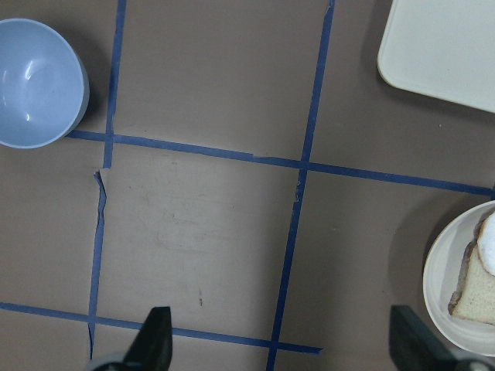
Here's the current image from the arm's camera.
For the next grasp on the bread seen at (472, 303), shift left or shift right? right
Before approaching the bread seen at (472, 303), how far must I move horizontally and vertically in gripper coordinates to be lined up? right by 25.9cm / down by 11.7cm
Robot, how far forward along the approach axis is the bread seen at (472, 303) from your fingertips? around 27.0cm
